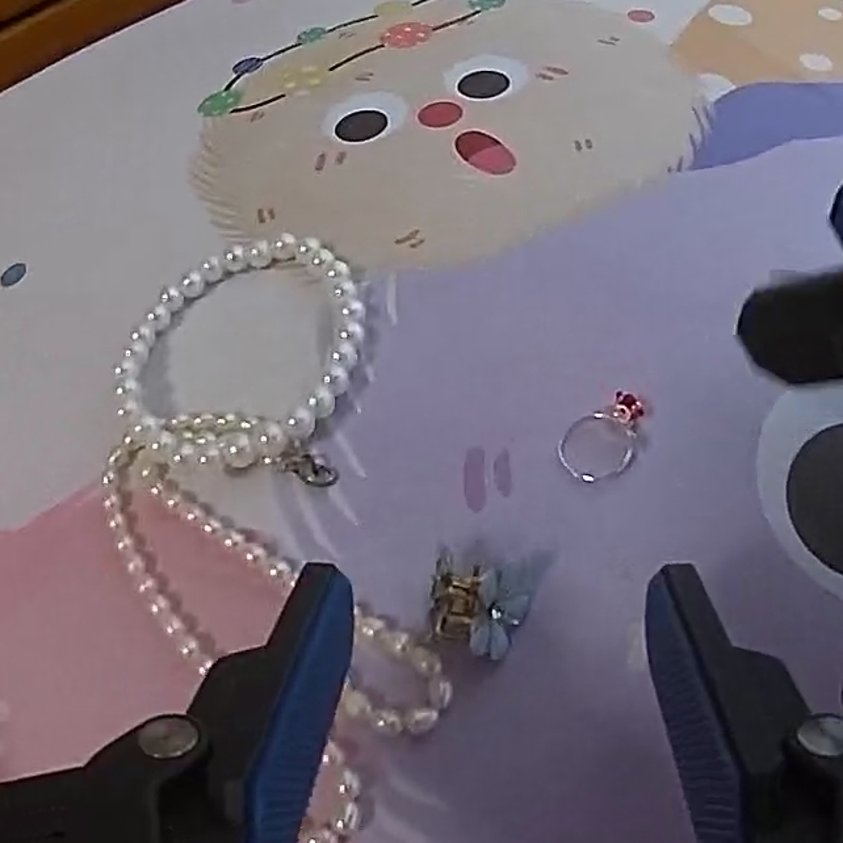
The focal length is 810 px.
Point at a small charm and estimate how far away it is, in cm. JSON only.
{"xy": [599, 445], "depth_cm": 18.2}
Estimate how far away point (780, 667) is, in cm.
8.8
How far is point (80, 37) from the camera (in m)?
0.704
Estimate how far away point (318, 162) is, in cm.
25.4
